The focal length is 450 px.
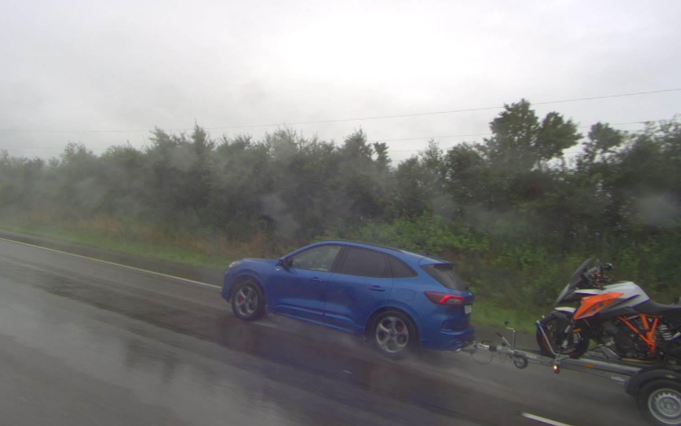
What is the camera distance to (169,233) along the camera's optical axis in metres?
23.6

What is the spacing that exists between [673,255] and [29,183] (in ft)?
127

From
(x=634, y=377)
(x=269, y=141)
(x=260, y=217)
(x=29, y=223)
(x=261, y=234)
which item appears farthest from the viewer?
(x=29, y=223)

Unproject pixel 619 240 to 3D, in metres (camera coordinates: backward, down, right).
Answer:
(-17.42, 1.00, 10.26)

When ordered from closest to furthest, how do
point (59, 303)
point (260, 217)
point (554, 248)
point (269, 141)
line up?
point (59, 303)
point (554, 248)
point (260, 217)
point (269, 141)

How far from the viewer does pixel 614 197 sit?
1686cm

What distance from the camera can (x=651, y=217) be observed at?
55.5 ft

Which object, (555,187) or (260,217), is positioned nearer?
(555,187)

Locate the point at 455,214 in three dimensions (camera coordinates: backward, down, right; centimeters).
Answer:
(-2198, 9, 544)

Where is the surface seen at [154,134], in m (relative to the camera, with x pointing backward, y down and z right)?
(-25.68, -4.40, -10.80)

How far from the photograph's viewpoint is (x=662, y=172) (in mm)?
16231

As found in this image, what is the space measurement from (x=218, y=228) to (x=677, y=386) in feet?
67.0

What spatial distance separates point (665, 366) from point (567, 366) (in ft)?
3.64

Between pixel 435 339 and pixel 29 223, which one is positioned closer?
pixel 435 339

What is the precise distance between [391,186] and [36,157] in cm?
3195

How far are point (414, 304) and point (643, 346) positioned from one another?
2.67 metres

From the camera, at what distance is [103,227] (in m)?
25.7

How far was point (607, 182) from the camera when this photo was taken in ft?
56.4

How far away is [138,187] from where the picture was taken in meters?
28.7

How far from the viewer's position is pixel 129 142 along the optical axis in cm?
2921

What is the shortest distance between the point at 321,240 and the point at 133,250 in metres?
8.59

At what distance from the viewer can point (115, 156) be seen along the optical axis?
29.2 metres

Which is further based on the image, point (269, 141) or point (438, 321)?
point (269, 141)
